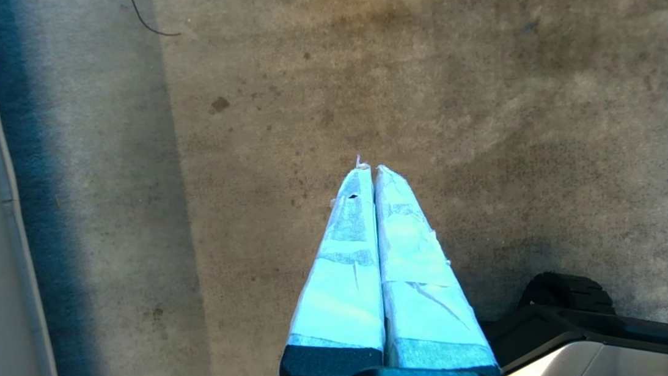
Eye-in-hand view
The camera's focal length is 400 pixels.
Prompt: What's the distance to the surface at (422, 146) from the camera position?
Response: about 57.1 centimeters

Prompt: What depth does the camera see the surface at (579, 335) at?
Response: about 35.3 centimeters

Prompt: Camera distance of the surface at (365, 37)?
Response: about 55.2 centimeters

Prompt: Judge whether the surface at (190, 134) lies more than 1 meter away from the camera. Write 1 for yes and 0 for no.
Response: 0

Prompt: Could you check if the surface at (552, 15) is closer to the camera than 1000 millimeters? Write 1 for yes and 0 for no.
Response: 1

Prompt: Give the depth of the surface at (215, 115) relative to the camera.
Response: about 56.5 centimeters

